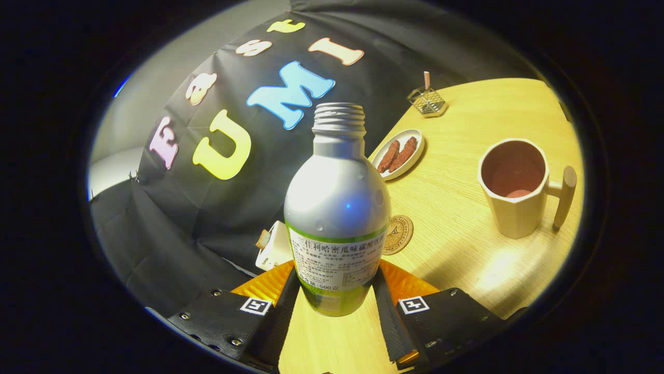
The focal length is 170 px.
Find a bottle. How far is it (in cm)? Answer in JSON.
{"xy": [337, 218], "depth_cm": 7.6}
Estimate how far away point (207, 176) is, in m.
0.65
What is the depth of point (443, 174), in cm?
32.3
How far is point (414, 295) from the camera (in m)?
0.08
